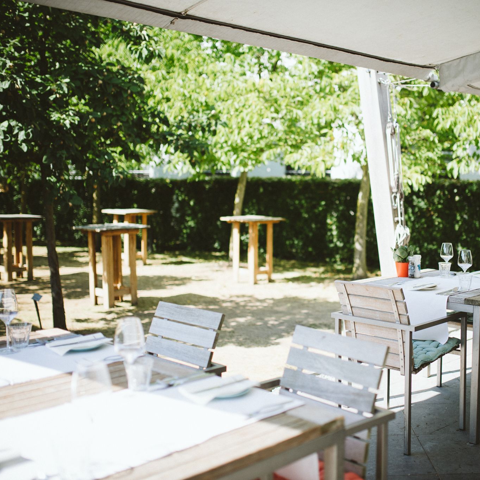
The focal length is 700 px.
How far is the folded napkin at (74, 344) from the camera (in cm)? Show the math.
Endpoints: (51, 349), (110, 338)
True span ≈ 21.5 cm
Span in the image = √((110 − 51)² + (349 − 338)²) = 60 px
Depth = focal length × true span ÷ span in the image = 700 × 21.5 ÷ 60 = 250.8 cm
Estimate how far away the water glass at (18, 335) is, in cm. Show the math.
Endpoints: (20, 321), (20, 349)
True span ≈ 9.6 cm
Span in the image = 349 − 321 = 28 px
Depth = focal length × true span ÷ span in the image = 700 × 9.6 ÷ 28 = 240.0 cm
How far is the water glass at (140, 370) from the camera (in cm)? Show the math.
Endpoints: (142, 355), (142, 390)
True span ≈ 10.3 cm
Span in the image = 390 − 355 = 35 px
Depth = focal length × true span ÷ span in the image = 700 × 10.3 ÷ 35 = 206.0 cm
